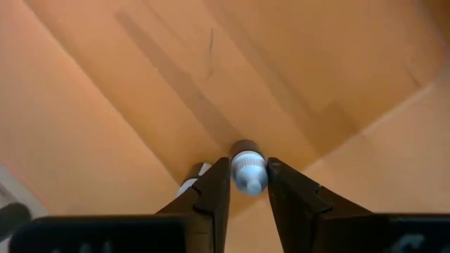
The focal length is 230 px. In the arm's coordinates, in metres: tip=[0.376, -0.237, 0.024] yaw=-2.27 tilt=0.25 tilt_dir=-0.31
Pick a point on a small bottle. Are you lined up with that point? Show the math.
Small bottle: pixel (247, 171)
Going straight down, the gripper lands at: (249, 165)
Gap right in the picture ≈ -0.001 m
Gap up in the picture ≈ 0.002 m
Picture right, in the arm's axes = (cos(yaw), sin(yaw)) = (cos(-2.27), sin(-2.27)) = (-0.644, -0.765)
Picture up, in the arm's axes = (-sin(yaw), cos(yaw)) = (0.765, -0.644)
Move = gap right · picture right + gap up · picture up = -0.001 · (-0.644, -0.765) + 0.002 · (0.765, -0.644) = (0.002, -0.001) m
Target = tip + move = (0.376, -0.237) + (0.002, -0.001) = (0.378, -0.238) m
Distance to move = √(0.002² + (-0.001)²) = 0.002 m
Lined up (within 0.02 m)? 0.002 < 0.02, so yes
